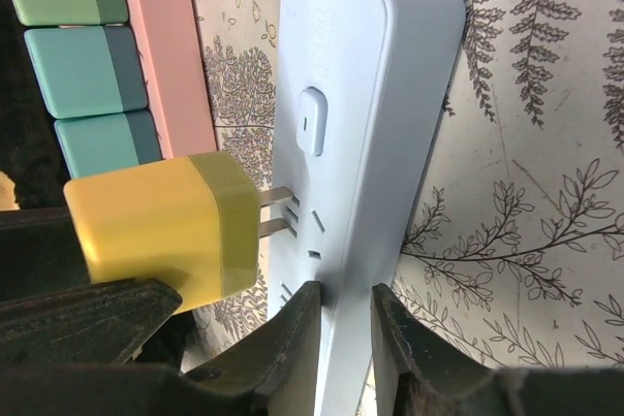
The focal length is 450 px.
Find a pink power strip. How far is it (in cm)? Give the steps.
Pixel: (182, 122)
Opposite edges: (144, 73), (202, 62)
Size in pixels = √((202 − 144)² + (73 − 62)²) = 59 px
Real size ≈ 2.9 cm
Distance from the camera = focal length × real size / size in pixels = 450 × 2.9 / 59 = 22.1 cm
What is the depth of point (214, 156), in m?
0.128
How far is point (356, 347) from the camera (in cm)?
17.1
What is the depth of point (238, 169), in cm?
12.6
